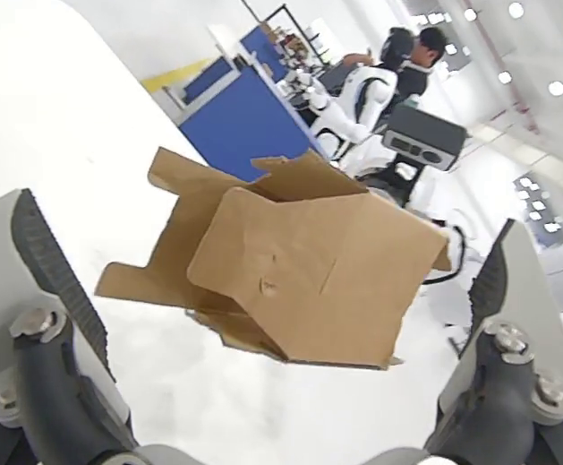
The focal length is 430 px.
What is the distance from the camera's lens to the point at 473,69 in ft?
21.649

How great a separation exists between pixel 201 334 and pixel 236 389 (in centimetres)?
6.9

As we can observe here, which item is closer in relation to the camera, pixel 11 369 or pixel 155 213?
pixel 11 369

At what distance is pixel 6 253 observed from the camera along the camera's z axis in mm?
89

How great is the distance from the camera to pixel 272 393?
52.4 centimetres

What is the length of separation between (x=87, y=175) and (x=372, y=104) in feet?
7.230

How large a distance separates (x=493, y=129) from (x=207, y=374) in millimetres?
7299

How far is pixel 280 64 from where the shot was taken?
283.7 cm

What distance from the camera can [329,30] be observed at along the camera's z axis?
649.1 centimetres

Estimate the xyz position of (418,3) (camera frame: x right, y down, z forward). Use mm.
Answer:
(2150, -3584, 6437)

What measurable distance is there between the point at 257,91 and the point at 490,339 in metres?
1.210

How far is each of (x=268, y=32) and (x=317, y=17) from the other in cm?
399.5

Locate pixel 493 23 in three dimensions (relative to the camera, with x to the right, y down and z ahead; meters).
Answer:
(3.187, -3.122, 6.154)

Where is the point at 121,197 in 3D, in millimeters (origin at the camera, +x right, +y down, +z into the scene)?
(-181, -39, 479)

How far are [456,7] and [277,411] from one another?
7.447 m

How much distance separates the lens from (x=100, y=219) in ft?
1.405

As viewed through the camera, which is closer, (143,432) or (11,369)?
(11,369)

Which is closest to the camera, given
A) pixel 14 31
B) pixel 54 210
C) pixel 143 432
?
pixel 143 432

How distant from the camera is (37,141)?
1.346ft

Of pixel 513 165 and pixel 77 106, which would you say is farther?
pixel 513 165

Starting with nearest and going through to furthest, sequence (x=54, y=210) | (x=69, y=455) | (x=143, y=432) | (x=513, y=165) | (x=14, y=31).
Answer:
(x=69, y=455) → (x=143, y=432) → (x=54, y=210) → (x=14, y=31) → (x=513, y=165)

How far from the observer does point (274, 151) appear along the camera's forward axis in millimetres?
1297

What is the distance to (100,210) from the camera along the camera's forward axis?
1.437 feet
